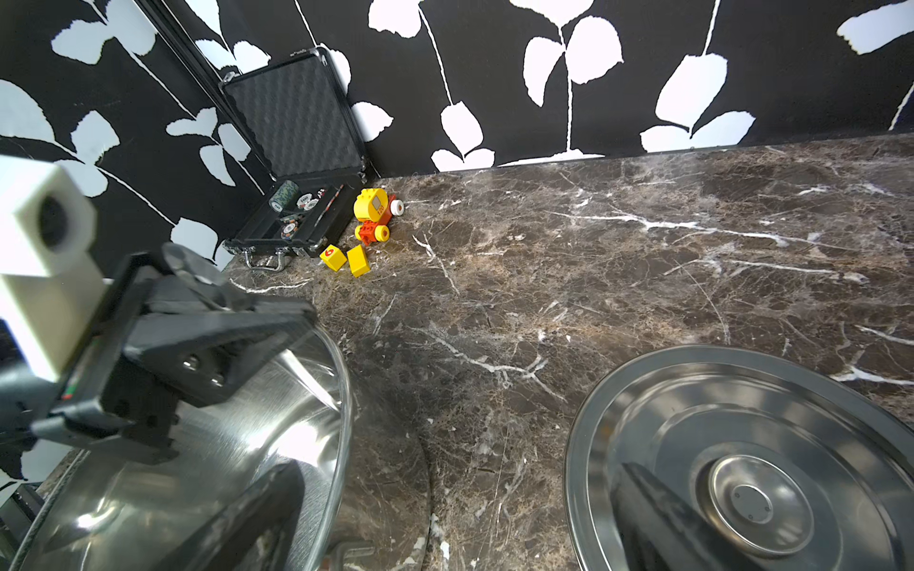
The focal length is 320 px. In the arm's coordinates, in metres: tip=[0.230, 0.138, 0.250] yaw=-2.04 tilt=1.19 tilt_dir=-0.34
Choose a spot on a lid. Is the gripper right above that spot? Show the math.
Lid: at (741, 445)
Going straight down, the gripper lands at: (542, 548)
Gap right in the picture ≈ 0.168 m
Gap up in the picture ≈ 0.060 m
Picture right, in the arm's axes = (cos(yaw), sin(yaw)) = (cos(-2.04), sin(-2.04)) = (-0.452, -0.892)
Picture up, in the arm's axes = (-sin(yaw), cos(yaw)) = (0.892, -0.452)
Move = gap right · picture right + gap up · picture up = 0.168 · (-0.452, -0.892) + 0.060 · (0.892, -0.452) = (-0.022, -0.177) m
Goal = tip + move = (0.230, 0.138) + (-0.022, -0.177) = (0.208, -0.039) m
Distance to move = √((-0.022)² + (-0.177)²) = 0.178 m
Lined up (within 0.02 m)? 0.178 ≥ 0.02, so no
